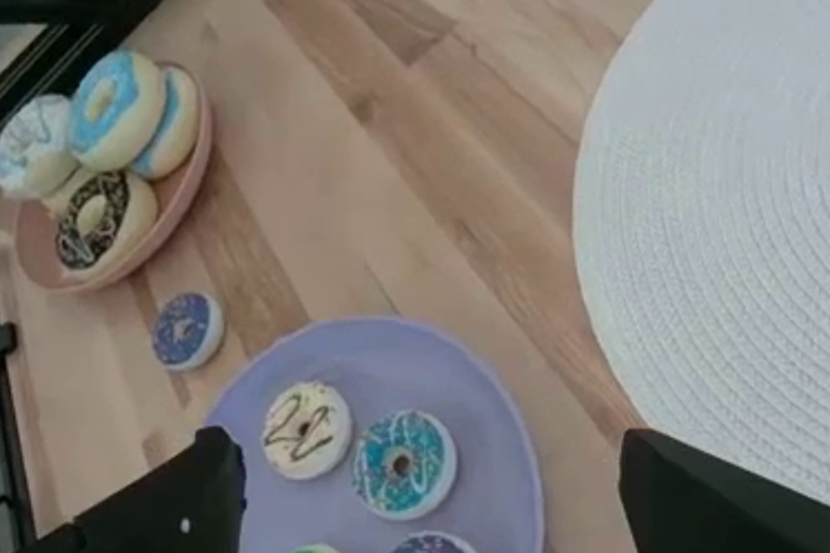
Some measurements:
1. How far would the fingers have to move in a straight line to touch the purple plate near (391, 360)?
The fingertips are 24.3 centimeters from the purple plate near (391, 360).
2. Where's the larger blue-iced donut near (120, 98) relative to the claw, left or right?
Left, that's it.
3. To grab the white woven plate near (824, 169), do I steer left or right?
Hmm, right.
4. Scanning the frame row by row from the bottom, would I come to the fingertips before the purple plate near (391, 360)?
Yes.
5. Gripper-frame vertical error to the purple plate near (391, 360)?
The up/down move of the end effector in its own frame that lines it up with the purple plate near (391, 360) is 8.2 centimeters down.
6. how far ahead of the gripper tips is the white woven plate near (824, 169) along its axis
19.7 centimeters forward.
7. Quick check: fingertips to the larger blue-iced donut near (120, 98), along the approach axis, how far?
The larger blue-iced donut near (120, 98) is 39.7 centimeters ahead.
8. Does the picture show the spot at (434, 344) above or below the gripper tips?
In the picture, the spot at (434, 344) is above the gripper tips.
